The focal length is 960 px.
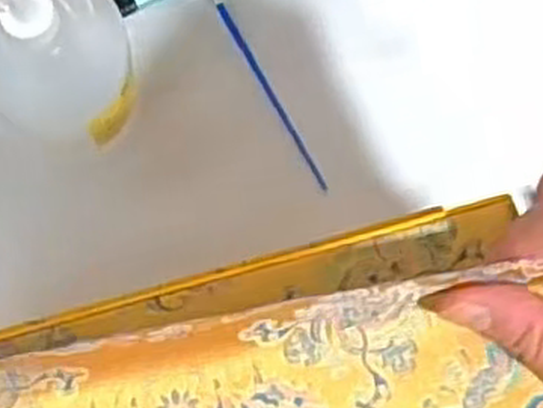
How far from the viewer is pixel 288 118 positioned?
563 millimetres

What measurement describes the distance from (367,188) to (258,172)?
0.063 m

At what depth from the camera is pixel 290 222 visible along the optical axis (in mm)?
558

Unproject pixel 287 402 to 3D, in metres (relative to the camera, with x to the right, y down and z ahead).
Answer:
(0.005, 0.063, 0.304)

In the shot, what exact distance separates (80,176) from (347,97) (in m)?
0.161

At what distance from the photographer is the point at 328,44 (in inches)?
22.15

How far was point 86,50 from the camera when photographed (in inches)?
17.03

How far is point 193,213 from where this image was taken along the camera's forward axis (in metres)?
0.554

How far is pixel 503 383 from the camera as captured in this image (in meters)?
0.306

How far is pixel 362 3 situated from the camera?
56.4 centimetres

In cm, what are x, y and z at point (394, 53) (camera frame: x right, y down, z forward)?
(6.9, -8.6, 56.3)

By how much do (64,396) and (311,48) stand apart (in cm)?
31.9

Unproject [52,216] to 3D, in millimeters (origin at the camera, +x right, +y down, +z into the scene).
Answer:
(-127, 7, 544)

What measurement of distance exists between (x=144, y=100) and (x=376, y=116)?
0.134m

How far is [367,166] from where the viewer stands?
562 millimetres

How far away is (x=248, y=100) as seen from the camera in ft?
1.840

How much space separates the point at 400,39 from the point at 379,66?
0.019 meters
